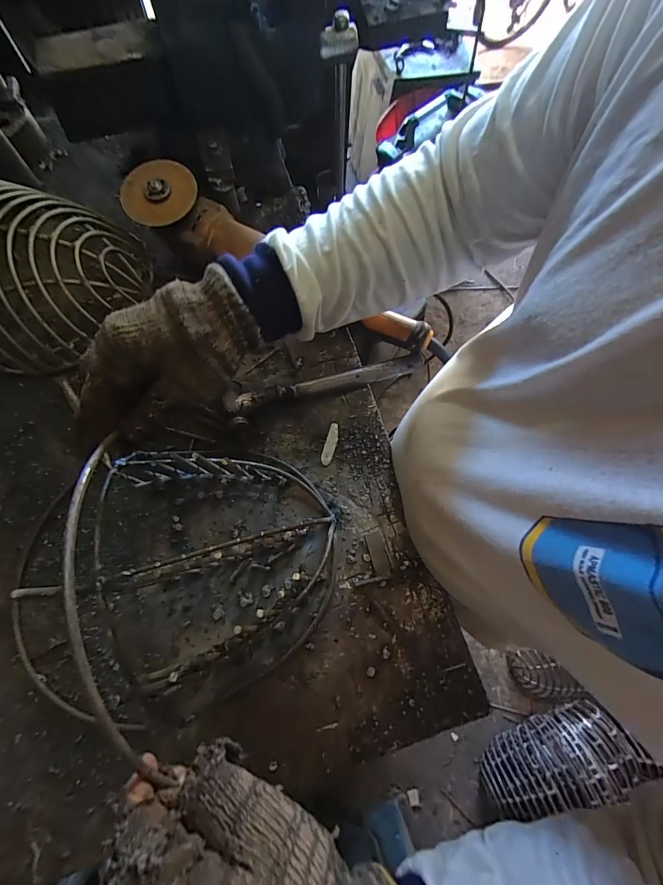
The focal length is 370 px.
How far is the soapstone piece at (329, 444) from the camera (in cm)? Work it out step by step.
Endpoints: (337, 424), (323, 466)
True size ≈ 5.0 cm
Size in pixels = √((337 - 323)² + (466 - 424)²) = 44 px
Depth = focal length · true size / size in pixels = 370 · 5.0 / 44 = 42.0 cm
